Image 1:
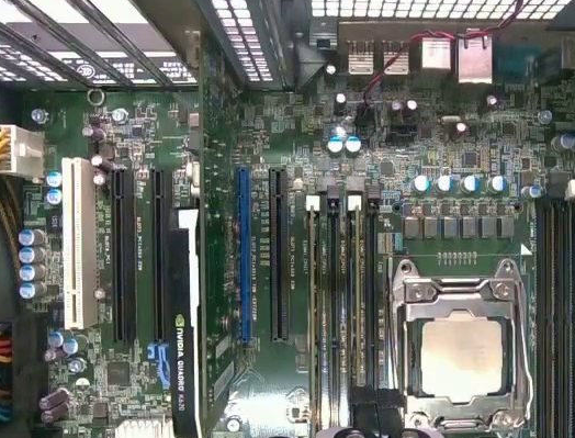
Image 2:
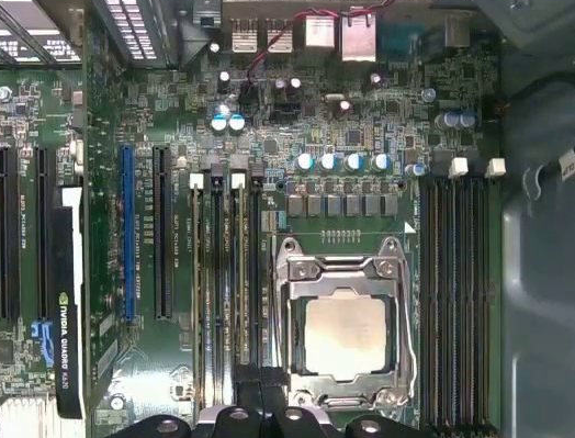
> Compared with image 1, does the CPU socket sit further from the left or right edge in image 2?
right
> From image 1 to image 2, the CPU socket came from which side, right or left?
right
